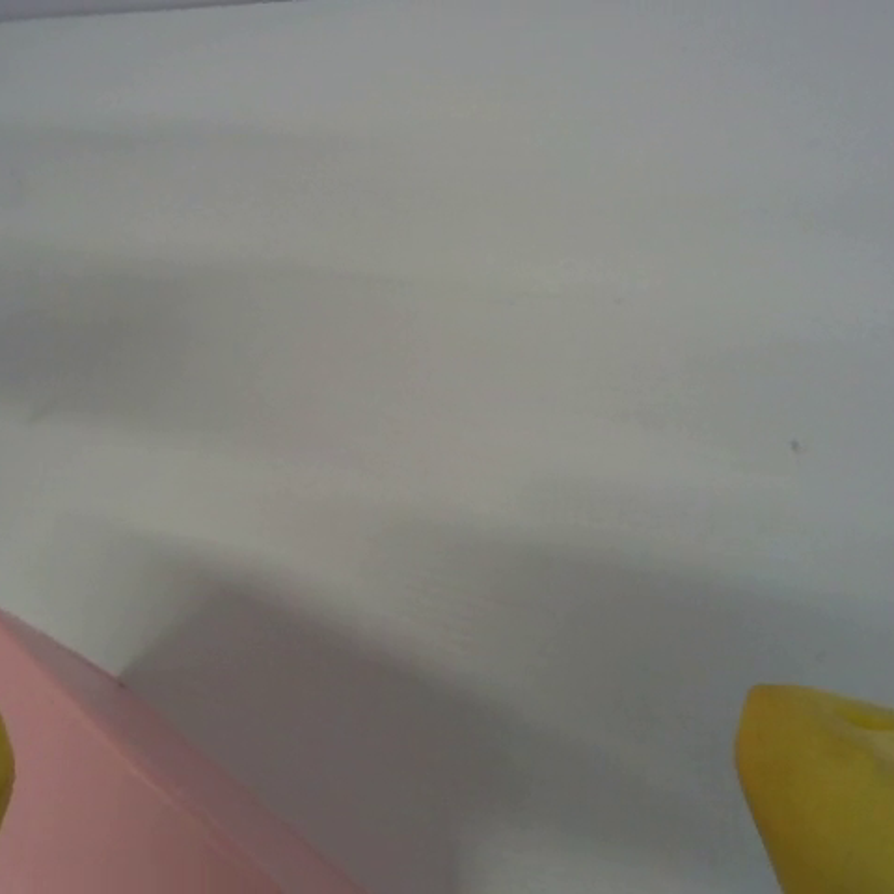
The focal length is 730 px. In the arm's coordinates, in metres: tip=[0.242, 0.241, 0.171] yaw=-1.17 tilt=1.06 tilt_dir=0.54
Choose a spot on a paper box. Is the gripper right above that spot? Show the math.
Paper box: pixel (101, 755)
Going straight down, the gripper lands at: (493, 842)
Gap right in the picture ≈ -0.079 m
Gap up in the picture ≈ 0.012 m
Picture right, in the arm's axes = (cos(yaw), sin(yaw)) = (cos(-1.17), sin(-1.17)) = (0.390, -0.921)
Picture up, in the arm's axes = (-sin(yaw), cos(yaw)) = (0.921, 0.390)
Move = gap right × picture right + gap up × picture up = -0.079 × (0.390, -0.921) + 0.012 × (0.921, 0.390) = (-0.020, 0.077) m
New position = tip + move = (0.242, 0.241) + (-0.020, 0.077) = (0.222, 0.318) m
Length of the move = √((-0.020)² + 0.077²) = 0.080 m
Lined up (within 0.02 m)? 0.080 ≥ 0.02, so no
